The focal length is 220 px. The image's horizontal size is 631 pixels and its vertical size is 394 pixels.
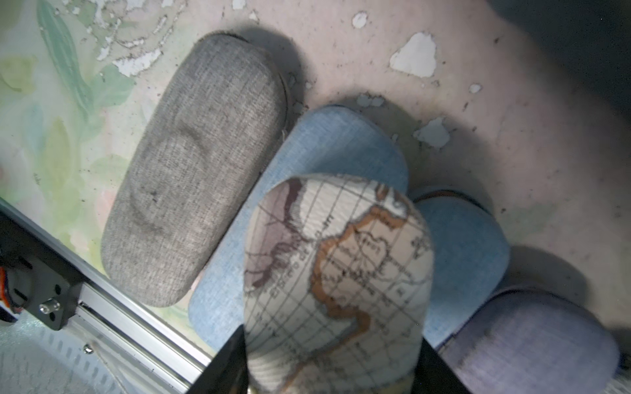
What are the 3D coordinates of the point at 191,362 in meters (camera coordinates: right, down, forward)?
(-0.111, 0.134, 0.198)

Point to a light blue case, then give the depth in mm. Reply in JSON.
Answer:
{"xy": [324, 150], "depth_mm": 93}

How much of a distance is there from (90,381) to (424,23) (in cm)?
40.4

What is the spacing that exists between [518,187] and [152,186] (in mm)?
187

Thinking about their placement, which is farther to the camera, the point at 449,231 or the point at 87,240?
the point at 87,240

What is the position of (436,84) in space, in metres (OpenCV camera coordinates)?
(0.059, -0.053, 0.108)

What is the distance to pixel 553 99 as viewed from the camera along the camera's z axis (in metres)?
0.101

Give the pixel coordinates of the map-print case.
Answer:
[338,266]

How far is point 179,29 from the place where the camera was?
0.125 metres

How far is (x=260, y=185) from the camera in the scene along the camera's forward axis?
0.347ft

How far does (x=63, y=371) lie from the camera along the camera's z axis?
237 mm

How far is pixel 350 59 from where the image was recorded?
112 mm

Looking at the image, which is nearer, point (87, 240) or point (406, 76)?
point (406, 76)

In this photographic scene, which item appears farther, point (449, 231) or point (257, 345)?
point (449, 231)

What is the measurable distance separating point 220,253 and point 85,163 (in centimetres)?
13.7

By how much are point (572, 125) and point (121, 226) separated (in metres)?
0.234

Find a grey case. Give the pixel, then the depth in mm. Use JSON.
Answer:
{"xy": [195, 171], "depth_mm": 108}

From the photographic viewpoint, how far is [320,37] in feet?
0.369

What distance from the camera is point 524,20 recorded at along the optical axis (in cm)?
9.6

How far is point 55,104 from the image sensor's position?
0.505 ft
